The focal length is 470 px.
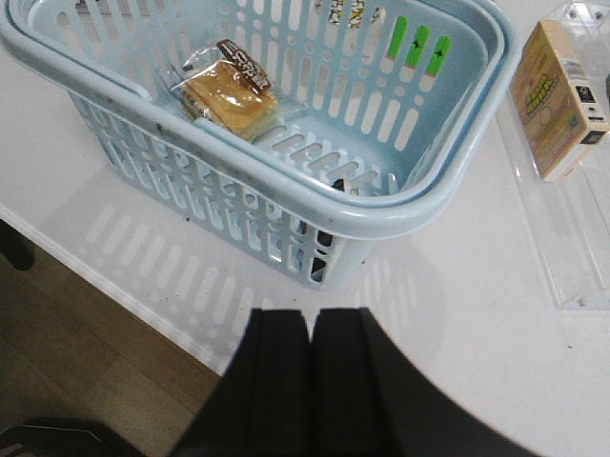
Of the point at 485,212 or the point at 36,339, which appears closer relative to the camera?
the point at 485,212

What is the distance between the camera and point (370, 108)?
0.482 meters

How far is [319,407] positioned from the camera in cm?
8.0

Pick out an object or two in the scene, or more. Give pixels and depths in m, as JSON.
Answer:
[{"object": "tan box", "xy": [558, 101], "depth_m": 0.470}, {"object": "basket", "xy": [381, 214], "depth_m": 0.239}, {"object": "bread", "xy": [228, 90], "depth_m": 0.445}]

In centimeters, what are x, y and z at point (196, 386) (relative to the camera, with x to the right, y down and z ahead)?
(-22.9, 36.7, 102.7)

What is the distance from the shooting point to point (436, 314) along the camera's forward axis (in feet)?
1.353

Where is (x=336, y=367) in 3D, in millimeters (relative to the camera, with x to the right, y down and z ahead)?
(7, 29, 90)

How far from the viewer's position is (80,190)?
44.4 cm

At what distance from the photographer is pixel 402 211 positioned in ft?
0.791

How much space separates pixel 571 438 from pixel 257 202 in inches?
12.06

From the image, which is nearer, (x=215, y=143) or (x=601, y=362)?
(x=215, y=143)

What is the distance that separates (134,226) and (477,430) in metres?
0.403

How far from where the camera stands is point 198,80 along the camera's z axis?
1.455ft

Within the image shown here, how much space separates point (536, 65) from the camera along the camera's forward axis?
510 mm

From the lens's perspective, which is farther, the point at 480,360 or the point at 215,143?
the point at 480,360

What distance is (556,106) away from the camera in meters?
0.472

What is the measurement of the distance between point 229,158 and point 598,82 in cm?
41.6

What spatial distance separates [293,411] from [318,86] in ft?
1.392
